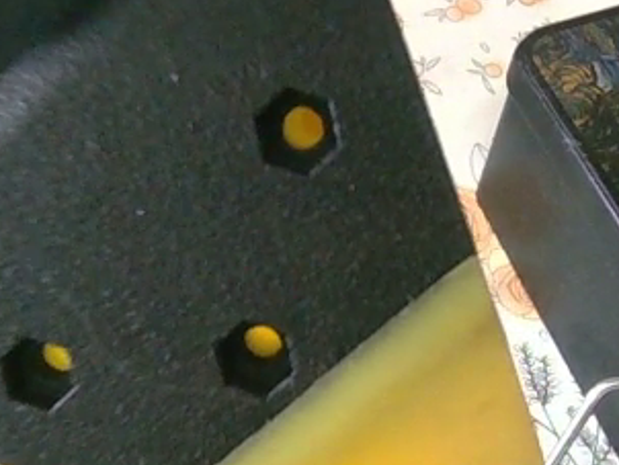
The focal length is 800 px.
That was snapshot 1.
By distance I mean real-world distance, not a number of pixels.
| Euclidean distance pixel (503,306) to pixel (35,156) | 278mm. |
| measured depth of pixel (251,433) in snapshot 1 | 61mm. |
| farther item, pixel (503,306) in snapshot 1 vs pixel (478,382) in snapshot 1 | Pixel (503,306) in snapshot 1. |
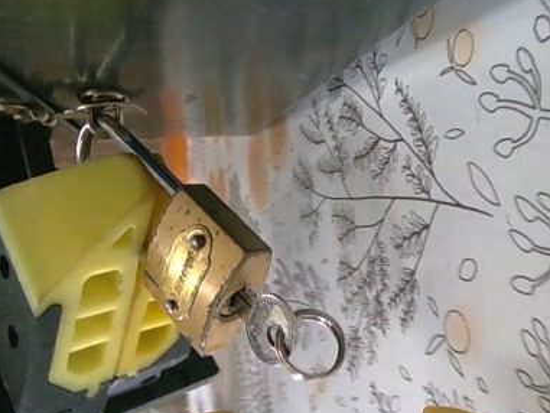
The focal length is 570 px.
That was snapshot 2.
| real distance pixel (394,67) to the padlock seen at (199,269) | 64mm. |
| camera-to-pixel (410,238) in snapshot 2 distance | 127mm. |
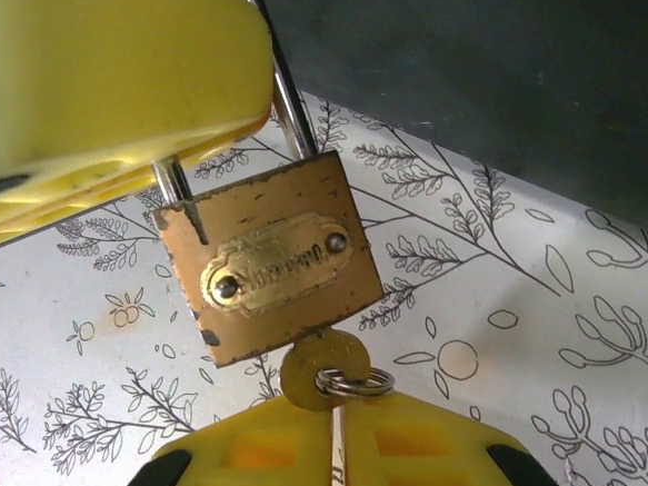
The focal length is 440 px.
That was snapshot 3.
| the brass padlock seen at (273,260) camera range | 64mm. |
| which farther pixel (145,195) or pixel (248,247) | Pixel (145,195). |
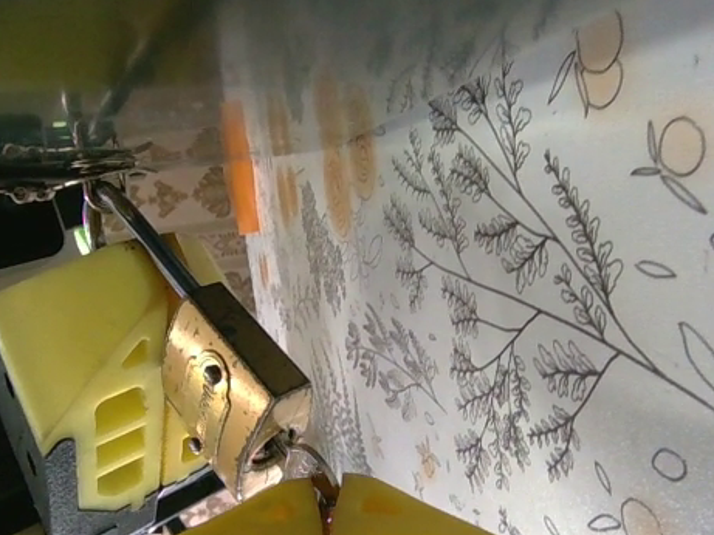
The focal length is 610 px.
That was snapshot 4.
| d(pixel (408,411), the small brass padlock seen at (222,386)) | 108mm. |
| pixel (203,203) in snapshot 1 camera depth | 58mm. |
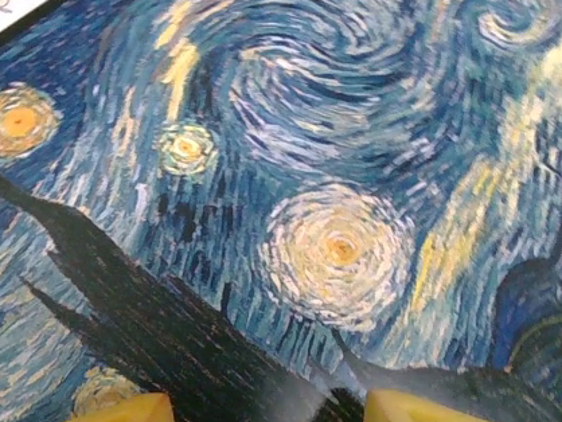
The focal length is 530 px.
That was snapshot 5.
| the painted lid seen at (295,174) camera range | 111mm. |
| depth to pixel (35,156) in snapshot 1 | 57mm. |
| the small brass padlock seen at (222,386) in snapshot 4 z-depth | 94mm. |
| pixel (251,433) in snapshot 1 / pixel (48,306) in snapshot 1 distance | 18mm. |
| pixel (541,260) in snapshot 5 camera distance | 109mm. |
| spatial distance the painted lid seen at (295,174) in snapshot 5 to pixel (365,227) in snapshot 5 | 18mm. |
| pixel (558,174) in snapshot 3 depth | 97mm. |
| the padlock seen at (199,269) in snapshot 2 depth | 122mm. |
